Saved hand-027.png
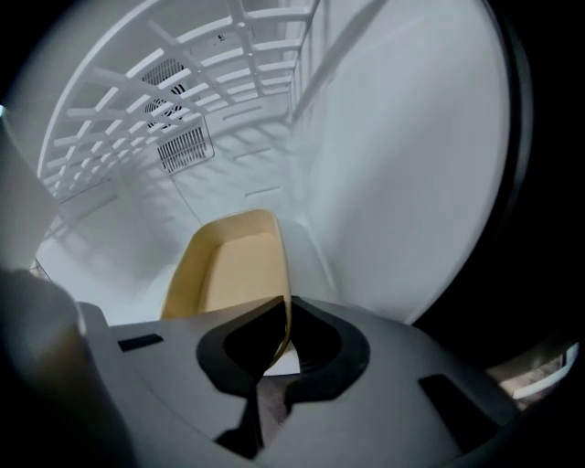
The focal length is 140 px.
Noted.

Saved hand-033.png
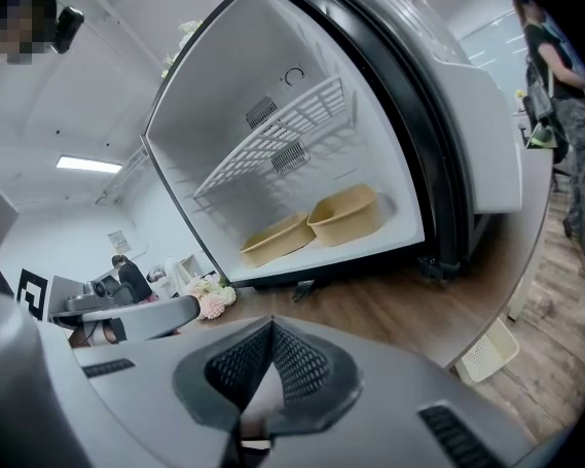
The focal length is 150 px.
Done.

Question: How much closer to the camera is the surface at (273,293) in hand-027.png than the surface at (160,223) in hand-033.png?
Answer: 119 in

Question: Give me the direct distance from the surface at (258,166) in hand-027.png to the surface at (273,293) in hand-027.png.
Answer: 7 in

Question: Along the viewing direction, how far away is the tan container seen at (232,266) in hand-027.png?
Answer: 6 in

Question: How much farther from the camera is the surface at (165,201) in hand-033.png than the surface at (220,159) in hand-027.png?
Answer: 114 in

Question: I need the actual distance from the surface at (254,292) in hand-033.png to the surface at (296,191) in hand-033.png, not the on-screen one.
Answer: 11 in

